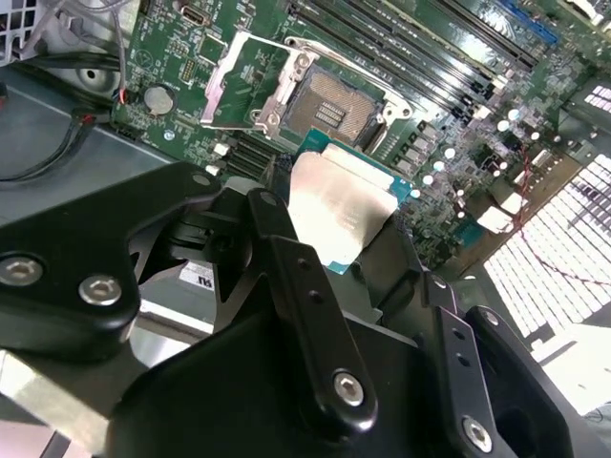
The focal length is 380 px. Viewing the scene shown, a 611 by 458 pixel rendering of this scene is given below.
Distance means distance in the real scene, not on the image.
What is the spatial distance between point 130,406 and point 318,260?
0.170 feet

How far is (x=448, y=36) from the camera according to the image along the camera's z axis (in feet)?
0.80

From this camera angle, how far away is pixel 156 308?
0.18 meters

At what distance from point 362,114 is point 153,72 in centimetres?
15.1

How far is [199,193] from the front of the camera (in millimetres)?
101

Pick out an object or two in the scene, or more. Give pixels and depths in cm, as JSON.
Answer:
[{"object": "cpu cover", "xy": [240, 80], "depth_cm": 26.6}]

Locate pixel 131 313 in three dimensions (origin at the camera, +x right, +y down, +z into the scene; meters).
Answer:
(-0.029, 0.015, 0.063)

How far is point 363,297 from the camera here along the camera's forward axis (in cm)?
30.8

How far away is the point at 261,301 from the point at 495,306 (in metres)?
0.24

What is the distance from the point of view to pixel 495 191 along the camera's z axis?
298 mm

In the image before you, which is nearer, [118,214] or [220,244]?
[118,214]

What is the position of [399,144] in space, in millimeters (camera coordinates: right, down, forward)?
(73, -62, 289)

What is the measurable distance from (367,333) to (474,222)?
0.875 ft

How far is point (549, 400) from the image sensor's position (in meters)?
0.09

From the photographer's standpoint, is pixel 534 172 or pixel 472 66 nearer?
pixel 472 66

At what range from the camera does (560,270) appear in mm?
240

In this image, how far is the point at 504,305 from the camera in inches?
10.57

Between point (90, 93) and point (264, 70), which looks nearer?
point (264, 70)
